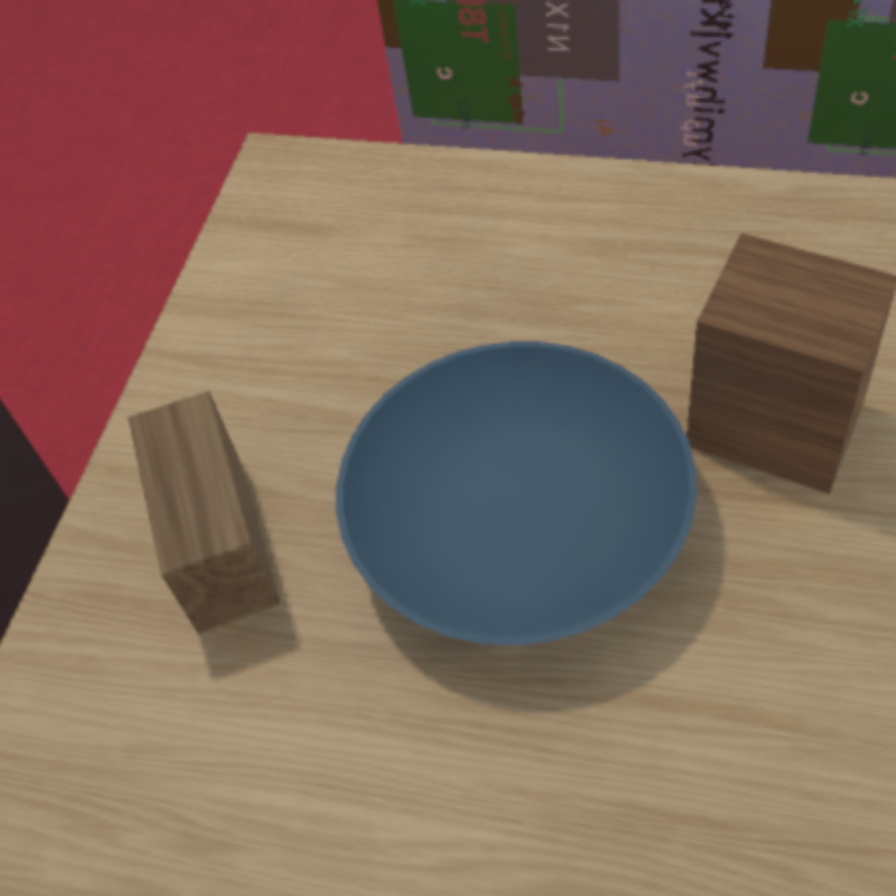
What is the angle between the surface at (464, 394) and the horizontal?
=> 45 deg
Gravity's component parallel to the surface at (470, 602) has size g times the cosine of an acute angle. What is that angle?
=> 62 deg
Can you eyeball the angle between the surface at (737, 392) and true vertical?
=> 0 deg
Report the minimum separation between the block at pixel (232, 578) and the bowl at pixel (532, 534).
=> 3.2cm
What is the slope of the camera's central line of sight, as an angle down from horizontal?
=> 54 deg
